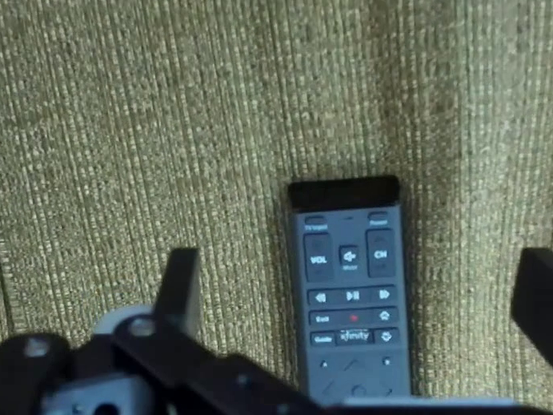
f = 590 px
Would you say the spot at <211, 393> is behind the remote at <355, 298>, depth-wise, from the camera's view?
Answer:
No
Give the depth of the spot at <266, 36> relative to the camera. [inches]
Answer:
9.2 in
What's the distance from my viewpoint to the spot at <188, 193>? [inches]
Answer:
9.7 in
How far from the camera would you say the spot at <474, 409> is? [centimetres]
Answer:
9.6 cm
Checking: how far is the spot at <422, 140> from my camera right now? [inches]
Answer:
9.5 in
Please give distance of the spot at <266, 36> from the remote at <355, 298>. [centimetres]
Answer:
11.1 cm
